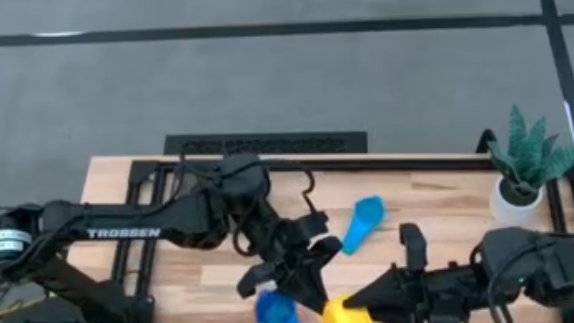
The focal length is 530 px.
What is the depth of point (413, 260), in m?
0.577
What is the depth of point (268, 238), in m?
0.731
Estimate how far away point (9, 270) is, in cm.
66.6
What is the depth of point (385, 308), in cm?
64.6
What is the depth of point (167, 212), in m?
0.726
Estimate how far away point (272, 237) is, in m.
0.731
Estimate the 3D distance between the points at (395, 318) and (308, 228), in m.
0.166
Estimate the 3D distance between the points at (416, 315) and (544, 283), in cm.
15.3
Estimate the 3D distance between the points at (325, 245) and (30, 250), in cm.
38.0
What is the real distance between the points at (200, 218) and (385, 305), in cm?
28.5
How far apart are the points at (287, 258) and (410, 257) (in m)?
0.201
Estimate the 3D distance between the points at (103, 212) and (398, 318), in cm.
40.3
